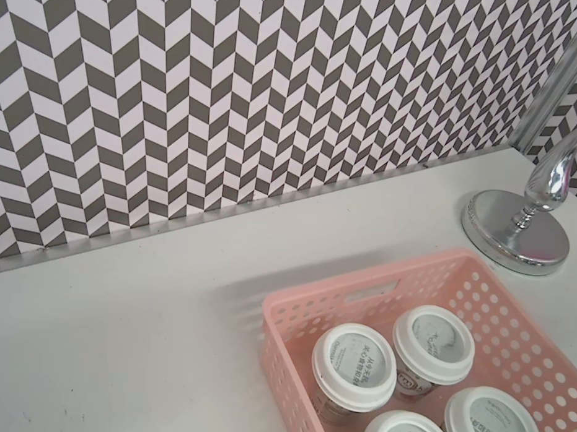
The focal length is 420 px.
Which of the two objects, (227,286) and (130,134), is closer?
(130,134)

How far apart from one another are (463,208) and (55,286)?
0.58 m

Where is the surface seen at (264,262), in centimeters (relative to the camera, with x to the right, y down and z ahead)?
(-2.9, 5.6, 51.1)

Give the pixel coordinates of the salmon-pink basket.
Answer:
(305, 424)

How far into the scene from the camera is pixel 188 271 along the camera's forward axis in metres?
0.47

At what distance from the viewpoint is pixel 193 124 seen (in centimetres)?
47.3

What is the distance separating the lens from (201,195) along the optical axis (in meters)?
0.54

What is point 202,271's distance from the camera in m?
0.48

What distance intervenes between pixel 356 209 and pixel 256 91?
0.736 ft

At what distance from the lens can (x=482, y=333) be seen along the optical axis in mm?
475

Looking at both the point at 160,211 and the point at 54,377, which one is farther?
the point at 160,211

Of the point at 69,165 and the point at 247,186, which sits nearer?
the point at 69,165

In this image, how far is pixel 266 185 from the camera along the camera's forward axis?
1.959 ft

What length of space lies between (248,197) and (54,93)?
0.28 metres

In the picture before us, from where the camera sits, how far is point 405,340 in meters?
0.38

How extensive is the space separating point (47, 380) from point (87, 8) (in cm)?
31.1

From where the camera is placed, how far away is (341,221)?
59.6 cm

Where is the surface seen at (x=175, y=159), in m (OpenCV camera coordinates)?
(-0.133, -0.061, 0.487)
